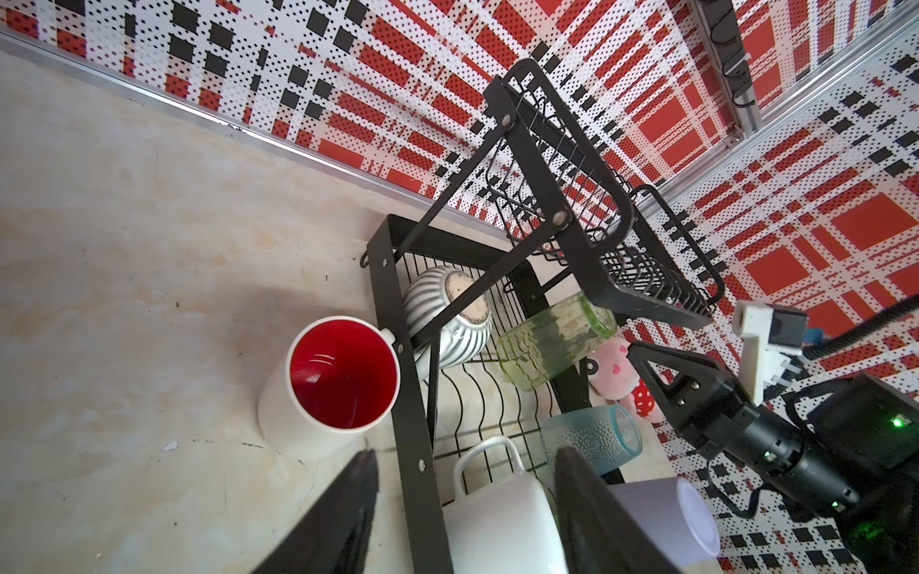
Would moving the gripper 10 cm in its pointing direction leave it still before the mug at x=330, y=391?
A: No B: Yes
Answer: B
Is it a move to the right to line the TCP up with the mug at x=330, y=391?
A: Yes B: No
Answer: B
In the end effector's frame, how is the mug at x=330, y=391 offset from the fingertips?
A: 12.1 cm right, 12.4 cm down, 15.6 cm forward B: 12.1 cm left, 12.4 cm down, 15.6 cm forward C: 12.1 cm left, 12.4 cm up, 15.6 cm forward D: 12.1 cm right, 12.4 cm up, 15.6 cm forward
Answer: B
